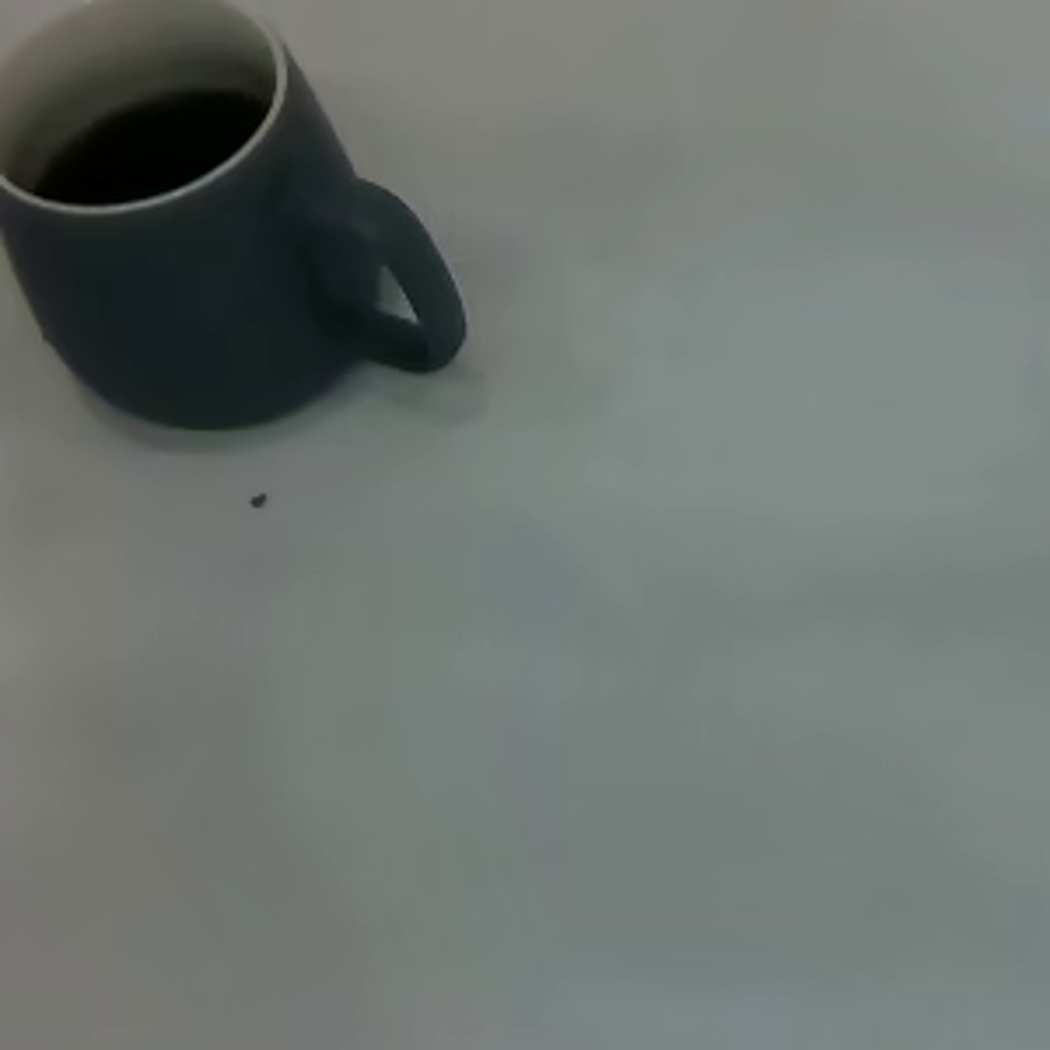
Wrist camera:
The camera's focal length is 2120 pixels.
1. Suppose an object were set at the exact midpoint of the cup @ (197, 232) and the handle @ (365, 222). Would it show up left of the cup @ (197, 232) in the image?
no
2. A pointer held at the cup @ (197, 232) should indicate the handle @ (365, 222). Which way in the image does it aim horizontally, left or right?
right
